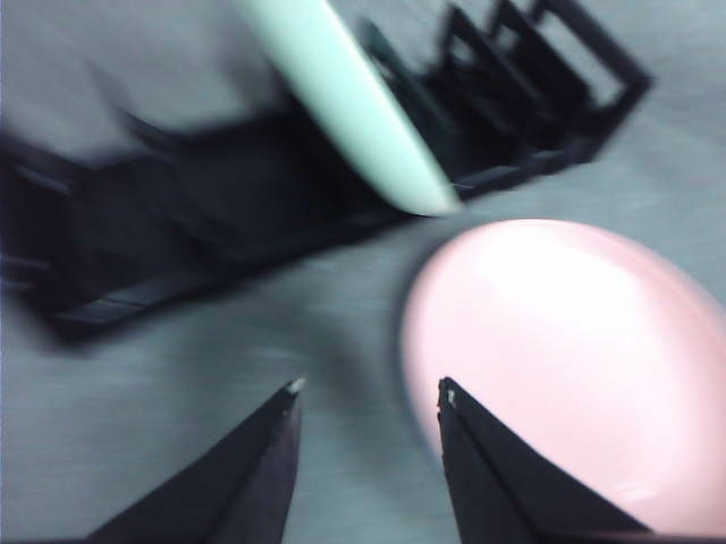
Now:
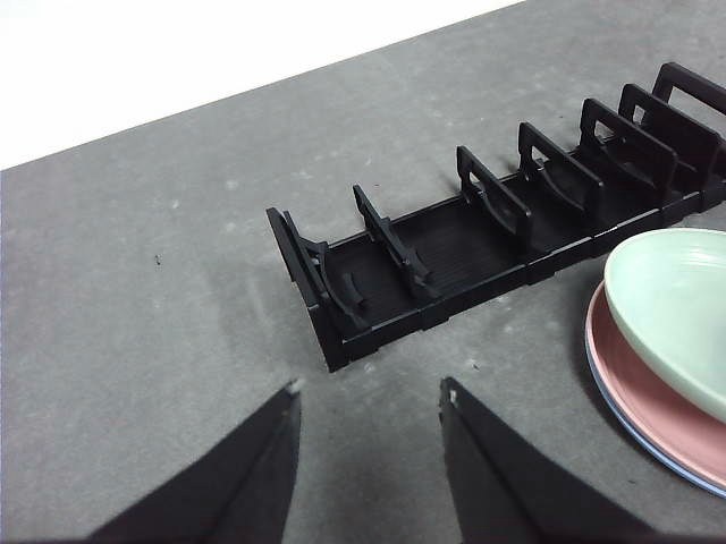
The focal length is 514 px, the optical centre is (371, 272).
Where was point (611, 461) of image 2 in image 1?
[411, 488]
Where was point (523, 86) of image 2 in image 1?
out of view
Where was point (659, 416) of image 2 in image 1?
hidden
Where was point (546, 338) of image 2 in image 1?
[358, 320]
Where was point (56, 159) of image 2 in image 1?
out of view
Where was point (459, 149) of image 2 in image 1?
hidden
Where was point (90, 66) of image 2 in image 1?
out of view
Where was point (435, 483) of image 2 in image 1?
hidden
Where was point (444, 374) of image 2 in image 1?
[219, 367]
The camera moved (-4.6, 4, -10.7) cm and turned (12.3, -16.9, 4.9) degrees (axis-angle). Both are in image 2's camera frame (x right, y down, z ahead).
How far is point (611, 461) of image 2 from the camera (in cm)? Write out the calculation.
In image 1: (411, 488)
Lens distortion: small
With the camera's turn undone = (411, 488) rotated by (-12.3, 16.9, -4.9) degrees = (618, 647)
Disparity in y = 647 - 461 = 186 px
Pixels from centre = 647 - 272 = 375 px
Depth = (focal length · move down - pixels from centre · move ahead) / disparity = (514 · 4 - 375 · (-10.7)) / 186 = (2056 - (-4012.5)) / 186 = 6068.5 / 186 = 32.6 cm
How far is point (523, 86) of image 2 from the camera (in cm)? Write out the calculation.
In image 1: out of view, so can't triangulate
Depth ≈ 63.1 cm
